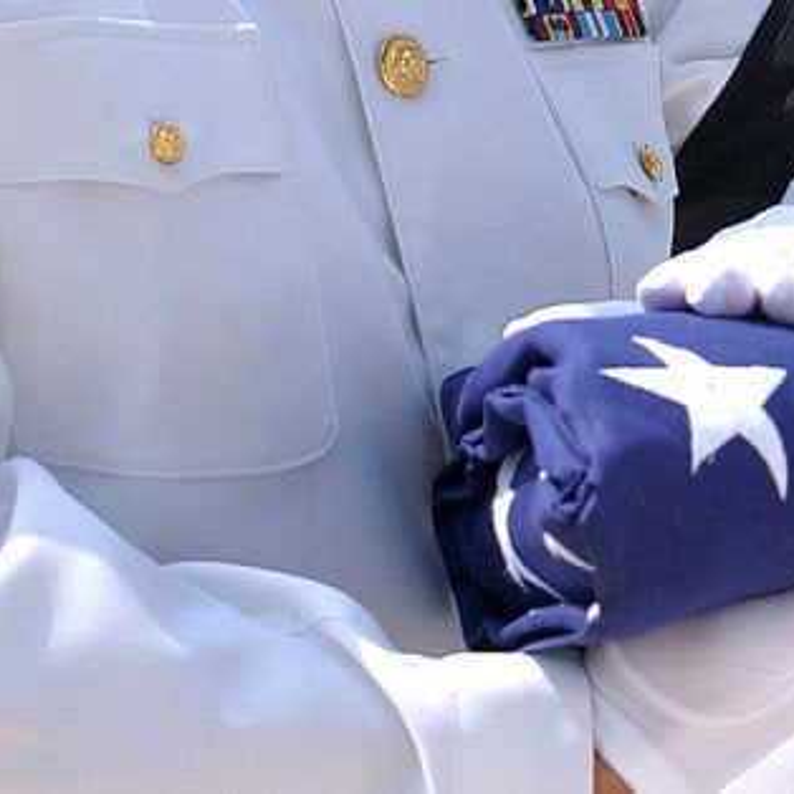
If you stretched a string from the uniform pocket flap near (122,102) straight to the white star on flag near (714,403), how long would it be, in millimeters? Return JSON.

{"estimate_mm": 328}

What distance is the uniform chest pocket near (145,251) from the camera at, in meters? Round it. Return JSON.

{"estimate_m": 1.86}

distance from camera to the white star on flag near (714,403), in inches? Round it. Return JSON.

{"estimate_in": 68}

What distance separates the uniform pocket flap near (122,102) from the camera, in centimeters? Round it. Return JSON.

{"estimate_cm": 187}

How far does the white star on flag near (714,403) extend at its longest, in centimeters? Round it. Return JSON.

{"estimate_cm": 8}

